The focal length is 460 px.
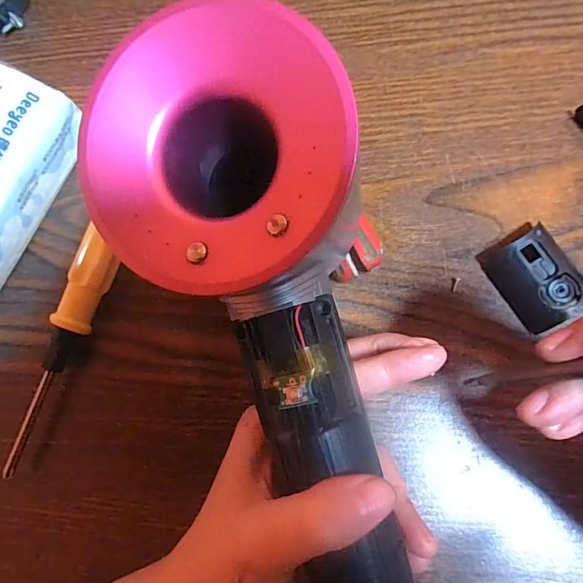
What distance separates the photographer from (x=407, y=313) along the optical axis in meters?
0.23

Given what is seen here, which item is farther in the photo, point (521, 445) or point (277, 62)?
point (521, 445)

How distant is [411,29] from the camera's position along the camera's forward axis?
10.01 inches

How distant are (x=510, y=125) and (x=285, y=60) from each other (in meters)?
0.16

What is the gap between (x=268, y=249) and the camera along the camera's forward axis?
122mm

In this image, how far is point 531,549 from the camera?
205mm

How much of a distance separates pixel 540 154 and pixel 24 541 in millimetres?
328

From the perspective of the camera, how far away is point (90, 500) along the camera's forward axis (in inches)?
8.74

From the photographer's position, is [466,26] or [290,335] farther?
[466,26]

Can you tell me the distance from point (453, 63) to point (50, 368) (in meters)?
0.26

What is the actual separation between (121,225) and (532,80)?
0.732ft

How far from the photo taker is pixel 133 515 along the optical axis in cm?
21.6

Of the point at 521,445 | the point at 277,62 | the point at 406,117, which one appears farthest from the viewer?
the point at 406,117

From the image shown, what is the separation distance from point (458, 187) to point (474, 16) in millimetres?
92

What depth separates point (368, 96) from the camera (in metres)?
0.25

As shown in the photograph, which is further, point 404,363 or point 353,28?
point 353,28

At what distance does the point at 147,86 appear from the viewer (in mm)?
127

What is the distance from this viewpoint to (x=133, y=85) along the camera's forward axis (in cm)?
12.6

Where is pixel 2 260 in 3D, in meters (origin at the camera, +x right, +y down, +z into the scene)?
(-0.150, -0.015, 0.229)

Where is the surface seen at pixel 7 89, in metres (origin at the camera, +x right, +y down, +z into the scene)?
(-0.137, -0.097, 0.219)

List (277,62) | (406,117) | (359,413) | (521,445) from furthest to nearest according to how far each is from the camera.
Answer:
(406,117)
(521,445)
(359,413)
(277,62)

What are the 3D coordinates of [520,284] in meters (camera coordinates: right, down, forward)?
(0.107, -0.002, 0.221)

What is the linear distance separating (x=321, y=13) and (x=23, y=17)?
172mm
